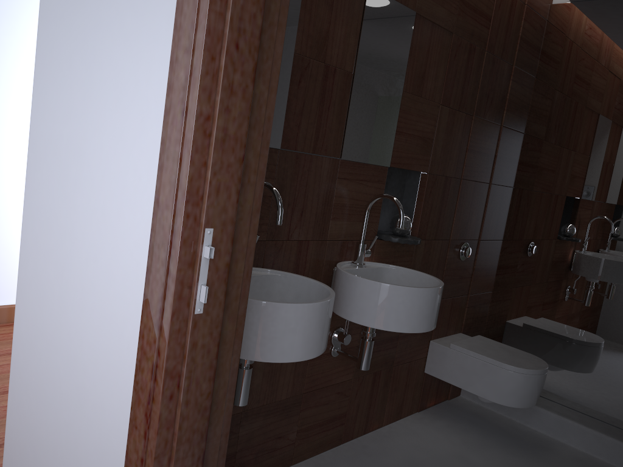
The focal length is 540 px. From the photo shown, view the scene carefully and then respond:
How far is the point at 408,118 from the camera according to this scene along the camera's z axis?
2320 mm

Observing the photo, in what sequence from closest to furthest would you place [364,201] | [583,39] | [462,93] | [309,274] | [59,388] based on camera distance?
[59,388], [309,274], [364,201], [462,93], [583,39]

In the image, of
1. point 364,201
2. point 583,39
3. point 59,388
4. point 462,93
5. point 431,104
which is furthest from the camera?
point 583,39

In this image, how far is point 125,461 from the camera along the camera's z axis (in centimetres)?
91

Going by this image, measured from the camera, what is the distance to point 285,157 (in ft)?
6.09

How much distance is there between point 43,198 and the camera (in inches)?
51.5

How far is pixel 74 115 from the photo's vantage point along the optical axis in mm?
1187

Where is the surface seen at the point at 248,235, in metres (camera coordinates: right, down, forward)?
(-0.11, 0.00, 0.93)

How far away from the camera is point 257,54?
828 millimetres

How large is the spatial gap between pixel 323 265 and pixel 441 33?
116 centimetres

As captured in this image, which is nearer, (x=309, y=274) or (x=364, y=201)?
(x=309, y=274)

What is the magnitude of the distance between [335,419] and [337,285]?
2.38ft

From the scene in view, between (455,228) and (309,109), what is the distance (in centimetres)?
125

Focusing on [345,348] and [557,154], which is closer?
[345,348]

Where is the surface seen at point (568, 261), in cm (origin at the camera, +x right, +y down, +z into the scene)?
(141, 16, 297)

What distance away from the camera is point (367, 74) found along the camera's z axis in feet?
6.78

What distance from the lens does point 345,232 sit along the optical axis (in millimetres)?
2172

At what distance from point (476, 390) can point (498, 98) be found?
1.51 m

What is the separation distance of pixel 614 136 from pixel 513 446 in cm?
168

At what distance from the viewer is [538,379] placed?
2.56 meters

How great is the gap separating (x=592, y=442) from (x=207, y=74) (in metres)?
2.82

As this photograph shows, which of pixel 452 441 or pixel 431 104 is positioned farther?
pixel 452 441

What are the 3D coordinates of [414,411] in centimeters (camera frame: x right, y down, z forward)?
(55, 96, 289)
